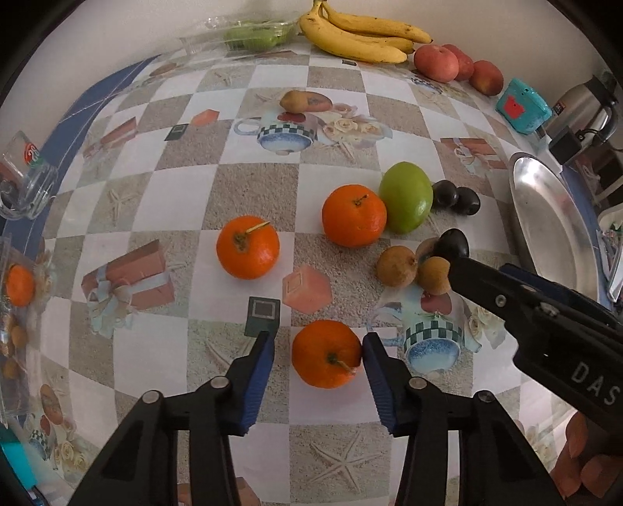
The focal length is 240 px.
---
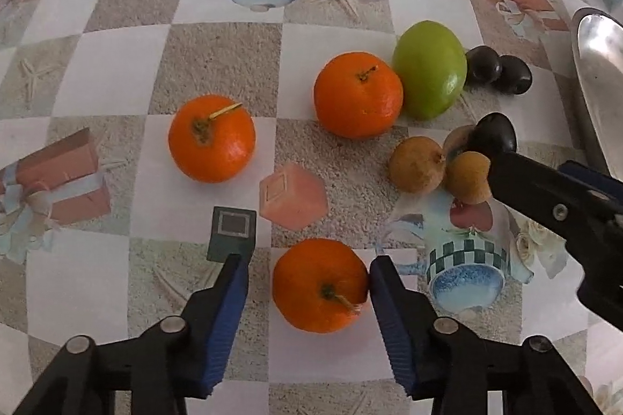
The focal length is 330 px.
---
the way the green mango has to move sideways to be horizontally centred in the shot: left.
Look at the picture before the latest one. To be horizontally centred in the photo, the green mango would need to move left.
